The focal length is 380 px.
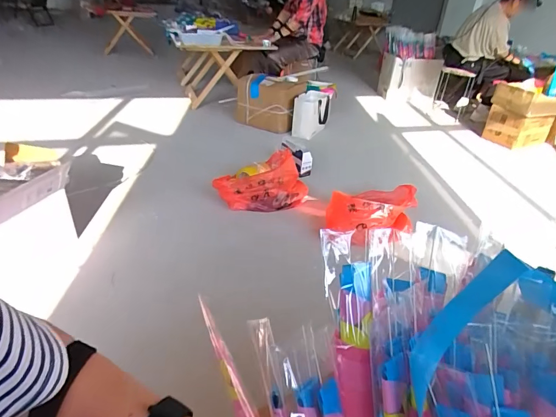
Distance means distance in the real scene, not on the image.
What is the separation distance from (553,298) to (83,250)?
1.428 metres

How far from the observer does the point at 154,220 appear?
5.371 feet

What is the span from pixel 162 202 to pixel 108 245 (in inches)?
13.38

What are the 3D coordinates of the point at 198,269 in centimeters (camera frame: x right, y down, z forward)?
(-31.3, 23.9, 147.5)

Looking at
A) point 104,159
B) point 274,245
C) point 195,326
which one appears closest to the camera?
point 195,326

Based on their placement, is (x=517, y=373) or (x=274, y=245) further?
(x=274, y=245)

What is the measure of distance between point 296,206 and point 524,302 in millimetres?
1370

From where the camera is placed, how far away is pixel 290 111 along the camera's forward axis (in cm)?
260.3

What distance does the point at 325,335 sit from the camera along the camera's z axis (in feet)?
1.682

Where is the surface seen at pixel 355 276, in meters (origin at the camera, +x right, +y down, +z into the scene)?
(0.108, 0.094, 0.523)

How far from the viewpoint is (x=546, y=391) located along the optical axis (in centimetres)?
43.1

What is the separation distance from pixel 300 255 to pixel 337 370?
3.436 ft

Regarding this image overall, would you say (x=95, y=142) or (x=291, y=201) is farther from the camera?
(x=95, y=142)

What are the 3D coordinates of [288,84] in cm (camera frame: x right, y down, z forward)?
(7.1, -86.3, 262.8)

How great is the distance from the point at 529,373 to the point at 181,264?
4.077ft

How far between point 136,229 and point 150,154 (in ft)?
2.757

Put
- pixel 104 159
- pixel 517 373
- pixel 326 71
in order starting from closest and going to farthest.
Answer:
1. pixel 517 373
2. pixel 104 159
3. pixel 326 71

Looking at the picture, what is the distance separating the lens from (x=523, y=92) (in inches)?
94.89

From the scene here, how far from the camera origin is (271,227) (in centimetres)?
168.8

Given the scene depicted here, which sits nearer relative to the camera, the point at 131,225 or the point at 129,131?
the point at 131,225

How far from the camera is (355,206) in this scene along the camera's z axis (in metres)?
1.563

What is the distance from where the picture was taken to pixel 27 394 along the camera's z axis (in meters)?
0.257

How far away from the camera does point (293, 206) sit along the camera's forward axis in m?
1.800
